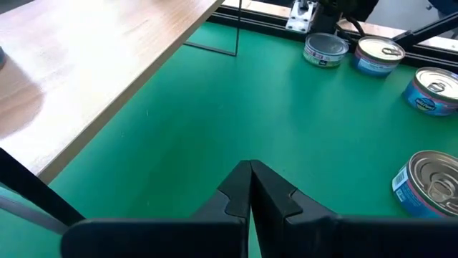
The lateral shift required before the jaws line up with the silver-lidded tin seen at (425, 181) is 0.213 meters right.
Along where the gripper points, the separation between its tips and the silver-lidded tin seen at (425, 181) is 0.132 meters.
